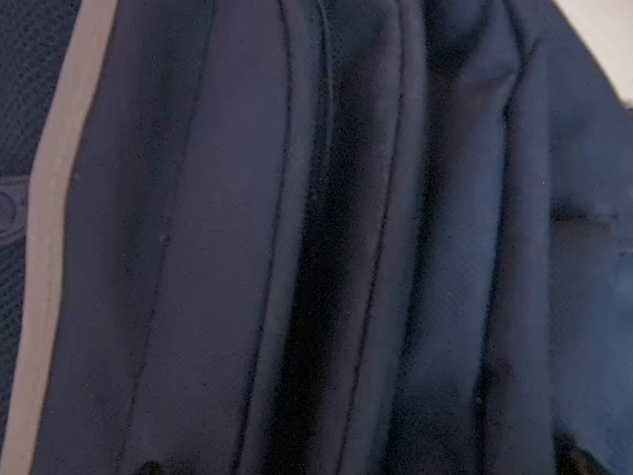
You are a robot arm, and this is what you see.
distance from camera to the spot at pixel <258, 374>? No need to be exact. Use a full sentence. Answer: The spot at pixel <258, 374> lies at roughly 9 cm from the camera.
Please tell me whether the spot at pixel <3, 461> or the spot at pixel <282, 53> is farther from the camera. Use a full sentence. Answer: From the camera's viewpoint, the farther of the spot at pixel <3, 461> and the spot at pixel <282, 53> is the spot at pixel <3, 461>.
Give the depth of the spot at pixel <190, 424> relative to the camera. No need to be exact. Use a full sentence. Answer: In camera coordinates, the spot at pixel <190, 424> has a depth of 9 cm.
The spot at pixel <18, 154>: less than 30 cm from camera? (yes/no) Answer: Yes
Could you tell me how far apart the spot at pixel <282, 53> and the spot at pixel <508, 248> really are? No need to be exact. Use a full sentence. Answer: The straight-line distance between the spot at pixel <282, 53> and the spot at pixel <508, 248> is 5 cm.
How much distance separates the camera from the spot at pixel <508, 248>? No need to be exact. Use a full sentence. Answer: The camera sees the spot at pixel <508, 248> at a depth of 9 cm.
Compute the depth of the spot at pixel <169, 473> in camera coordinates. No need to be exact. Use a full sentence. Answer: From the viewpoint of this photo, the spot at pixel <169, 473> is 9 cm away.
